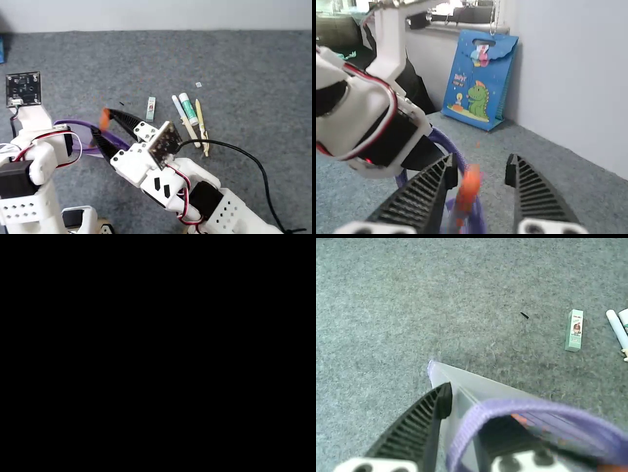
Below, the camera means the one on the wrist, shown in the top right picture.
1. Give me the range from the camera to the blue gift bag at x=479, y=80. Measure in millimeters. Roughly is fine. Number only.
595
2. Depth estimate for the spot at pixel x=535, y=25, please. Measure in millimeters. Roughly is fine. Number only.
511
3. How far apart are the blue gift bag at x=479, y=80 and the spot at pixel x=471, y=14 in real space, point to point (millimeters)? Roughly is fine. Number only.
208
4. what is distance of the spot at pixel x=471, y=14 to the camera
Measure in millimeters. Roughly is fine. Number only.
648
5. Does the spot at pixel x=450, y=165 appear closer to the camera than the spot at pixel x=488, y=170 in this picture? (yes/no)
yes
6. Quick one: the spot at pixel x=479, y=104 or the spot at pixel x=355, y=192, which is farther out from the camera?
spot at pixel x=479, y=104
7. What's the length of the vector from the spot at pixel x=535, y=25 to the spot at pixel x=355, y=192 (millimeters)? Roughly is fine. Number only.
508
